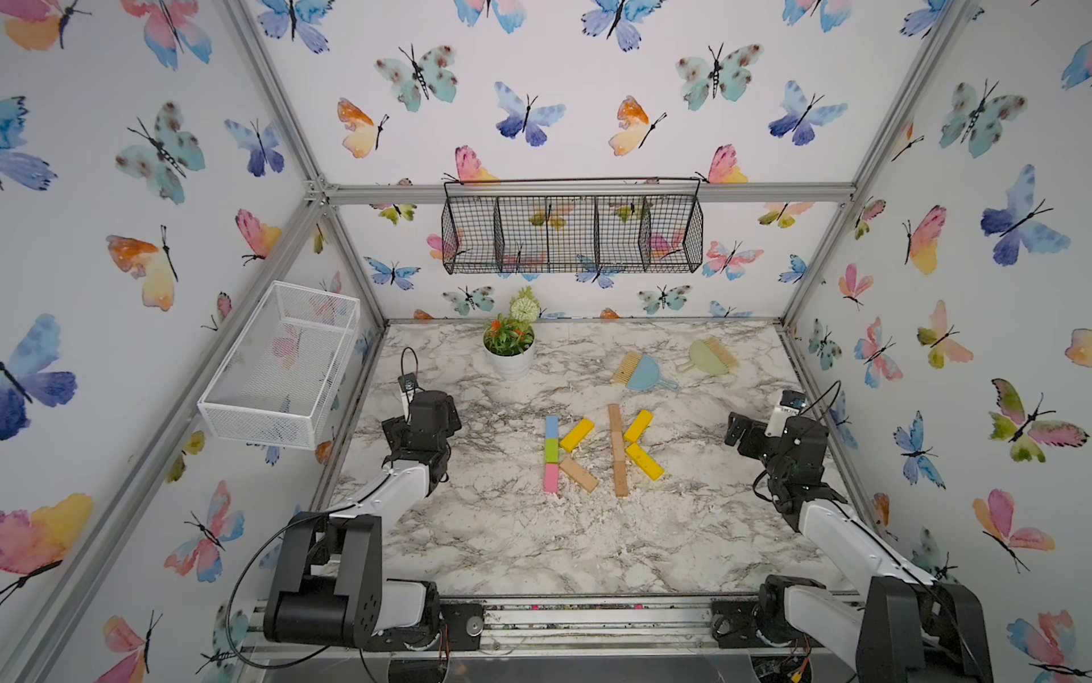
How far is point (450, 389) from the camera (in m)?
1.090
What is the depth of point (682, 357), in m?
1.151
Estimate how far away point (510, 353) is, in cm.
96.7
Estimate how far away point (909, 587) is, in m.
0.448
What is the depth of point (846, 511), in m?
0.578
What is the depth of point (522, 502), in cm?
90.2
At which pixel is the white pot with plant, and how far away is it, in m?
(509, 339), 0.975 m
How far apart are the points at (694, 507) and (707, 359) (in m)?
0.415
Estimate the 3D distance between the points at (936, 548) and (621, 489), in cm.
57.2
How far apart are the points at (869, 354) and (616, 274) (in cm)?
61.7
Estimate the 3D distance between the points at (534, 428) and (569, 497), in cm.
18.8
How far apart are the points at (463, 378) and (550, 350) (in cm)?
24.1
